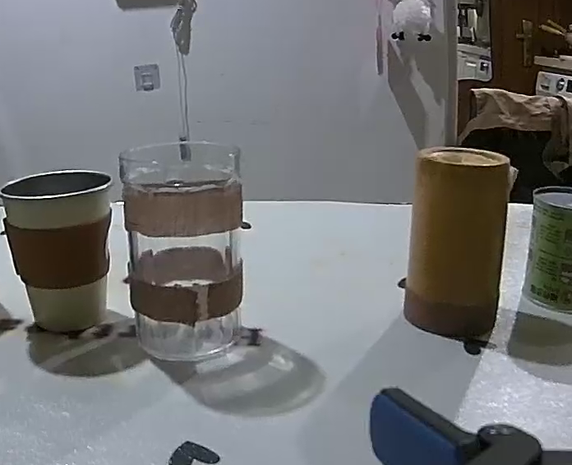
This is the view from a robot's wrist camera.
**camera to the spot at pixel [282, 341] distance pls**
The camera is 39.8 centimeters from the spot at pixel [282, 341].

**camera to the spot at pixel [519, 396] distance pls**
The camera is 32.9 centimeters from the spot at pixel [519, 396].

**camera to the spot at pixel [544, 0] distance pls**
The camera is 307.4 centimeters from the spot at pixel [544, 0].

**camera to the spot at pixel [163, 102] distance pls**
The camera is 126.9 centimeters from the spot at pixel [163, 102].

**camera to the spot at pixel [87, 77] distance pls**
The camera is 125.0 centimeters from the spot at pixel [87, 77].

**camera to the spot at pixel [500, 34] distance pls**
The camera is 315.5 centimeters from the spot at pixel [500, 34].

